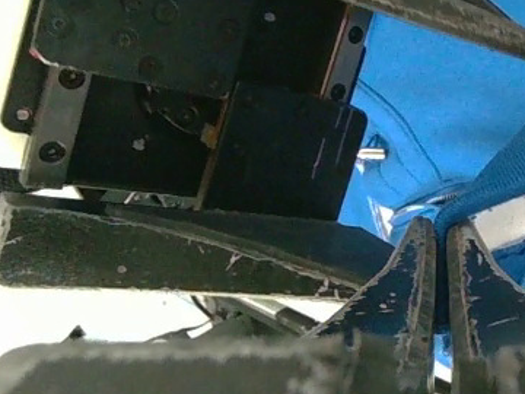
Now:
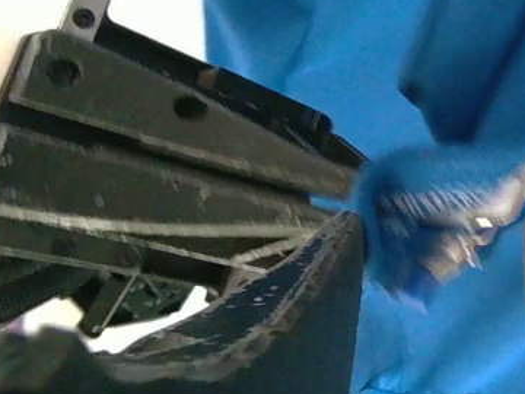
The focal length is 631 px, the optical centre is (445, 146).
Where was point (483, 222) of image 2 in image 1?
moved
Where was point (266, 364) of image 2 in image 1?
on the gripper
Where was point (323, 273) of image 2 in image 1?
on the gripper
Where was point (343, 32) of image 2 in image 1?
out of view
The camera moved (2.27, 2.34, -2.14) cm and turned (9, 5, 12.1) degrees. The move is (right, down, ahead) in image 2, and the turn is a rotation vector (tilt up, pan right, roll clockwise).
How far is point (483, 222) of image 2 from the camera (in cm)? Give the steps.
Match in image 1: it moved, so can't triangulate
Estimated depth ~ 16.3 cm
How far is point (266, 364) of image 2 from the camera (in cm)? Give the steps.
Match in image 1: it moves with the camera, so can't triangulate
Estimated depth ~ 7.2 cm
